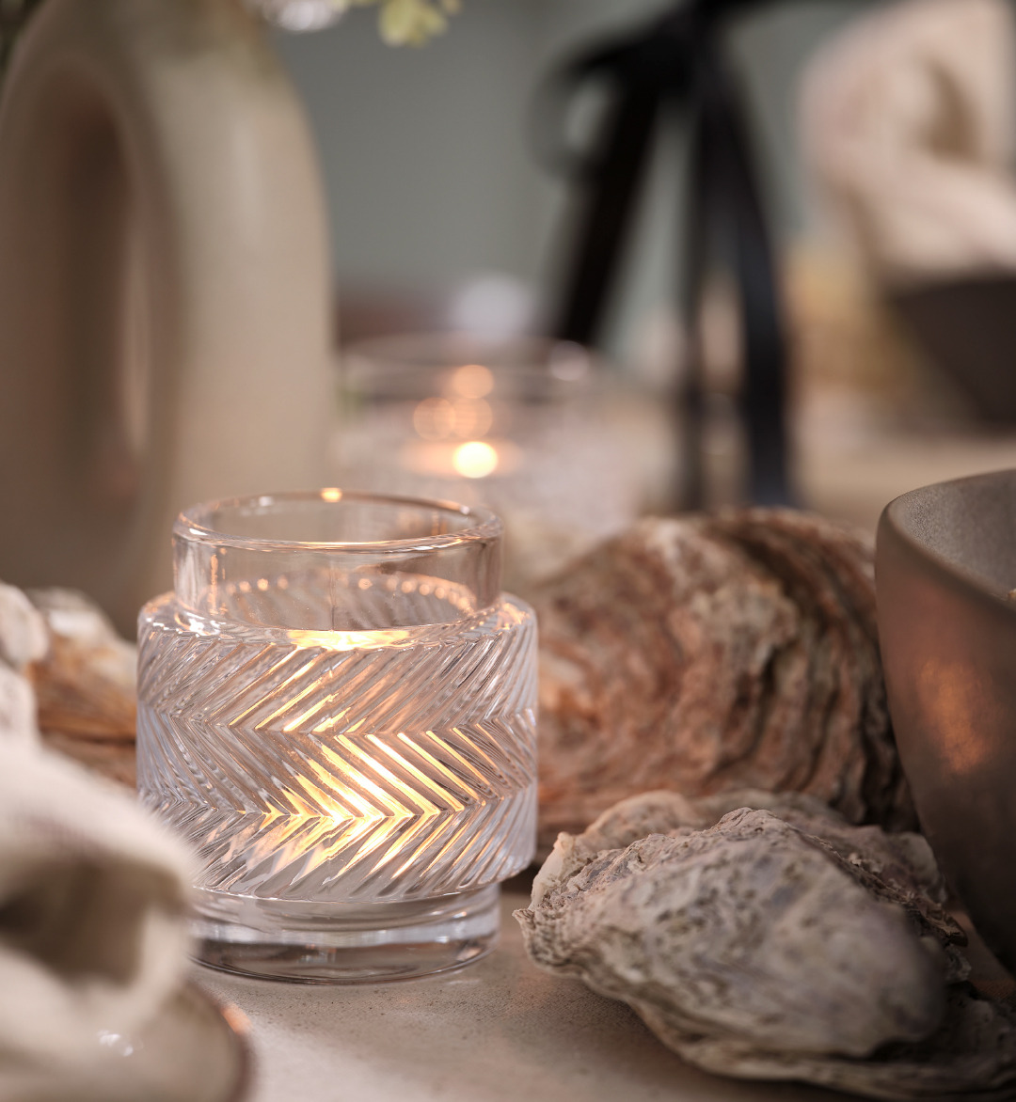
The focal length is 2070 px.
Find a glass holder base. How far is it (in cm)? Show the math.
Location: (342, 936)
Endpoints: (198, 940), (497, 934)
Size in pixels = √((497 - 198)² + (940 - 934)²) = 299 px
Physical size ≈ 5.5 cm
Distance from the camera = focal length × physical size / size in pixels = 2070 × 5.5 / 299 = 38.1 cm
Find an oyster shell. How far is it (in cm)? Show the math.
Location: (716, 668)
Endpoints: (541, 674), (879, 661)
Size in pixels = √((879 - 541)² + (674 - 661)²) = 338 px
Physical size ≈ 7.3 cm
Distance from the camera = focal length × physical size / size in pixels = 2070 × 7.3 / 338 = 44.7 cm
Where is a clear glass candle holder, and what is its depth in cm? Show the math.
Location: (340, 731)
Endpoints: (316, 493), (366, 979)
Size in pixels = √((366 - 316)² + (979 - 493)²) = 489 px
Physical size ≈ 9.0 cm
Distance from the camera = focal length × physical size / size in pixels = 2070 × 9.0 / 489 = 38.1 cm
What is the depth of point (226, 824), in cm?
37.8
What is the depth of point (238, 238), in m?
0.490
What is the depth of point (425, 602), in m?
0.412
